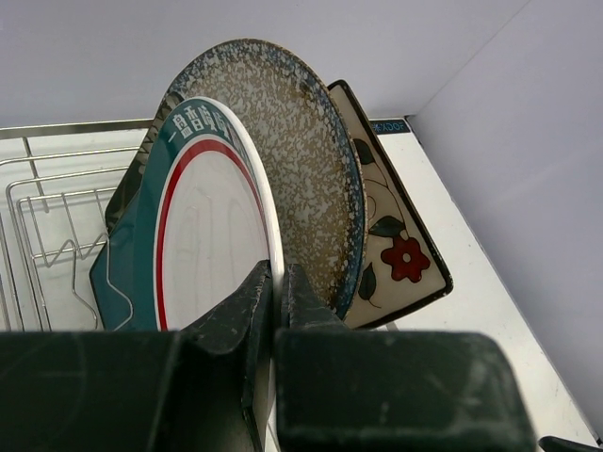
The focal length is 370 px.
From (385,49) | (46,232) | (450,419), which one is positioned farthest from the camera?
(385,49)

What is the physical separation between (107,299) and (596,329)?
715 millimetres

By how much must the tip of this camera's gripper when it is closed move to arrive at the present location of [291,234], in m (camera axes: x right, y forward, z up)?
(0.003, 0.125, 0.013)

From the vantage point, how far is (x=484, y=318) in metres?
0.597

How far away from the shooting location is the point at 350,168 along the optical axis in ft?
0.739

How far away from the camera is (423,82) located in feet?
2.217

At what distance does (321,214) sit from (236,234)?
71mm

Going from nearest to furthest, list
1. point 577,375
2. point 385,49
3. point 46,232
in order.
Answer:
point 46,232 < point 385,49 < point 577,375

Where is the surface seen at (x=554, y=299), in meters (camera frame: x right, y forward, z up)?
(0.450, 0.633, -0.122)

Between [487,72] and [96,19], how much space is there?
0.616m

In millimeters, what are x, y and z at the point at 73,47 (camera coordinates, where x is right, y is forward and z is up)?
(-217, 358, 178)

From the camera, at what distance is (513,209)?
25.96 inches

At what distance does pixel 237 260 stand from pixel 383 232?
152mm

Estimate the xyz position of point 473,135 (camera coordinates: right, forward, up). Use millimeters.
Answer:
(338, 693, 178)

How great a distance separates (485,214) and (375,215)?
0.485 metres

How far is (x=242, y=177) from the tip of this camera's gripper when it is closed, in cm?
6.6

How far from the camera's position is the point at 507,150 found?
64.9 cm

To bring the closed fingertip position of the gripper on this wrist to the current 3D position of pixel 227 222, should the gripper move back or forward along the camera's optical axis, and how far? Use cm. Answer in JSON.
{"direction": "forward", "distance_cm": 6.0}

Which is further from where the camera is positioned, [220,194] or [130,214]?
[130,214]

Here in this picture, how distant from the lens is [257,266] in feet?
0.447

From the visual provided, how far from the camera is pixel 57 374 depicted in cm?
3.2

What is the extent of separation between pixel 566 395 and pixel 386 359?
0.760 metres

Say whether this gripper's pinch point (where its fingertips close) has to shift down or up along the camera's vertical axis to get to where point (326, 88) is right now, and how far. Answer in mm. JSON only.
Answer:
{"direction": "up", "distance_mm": 104}

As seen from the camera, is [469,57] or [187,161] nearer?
[187,161]

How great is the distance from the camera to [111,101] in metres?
0.439

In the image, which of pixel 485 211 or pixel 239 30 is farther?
pixel 485 211

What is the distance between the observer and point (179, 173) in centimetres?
23.2
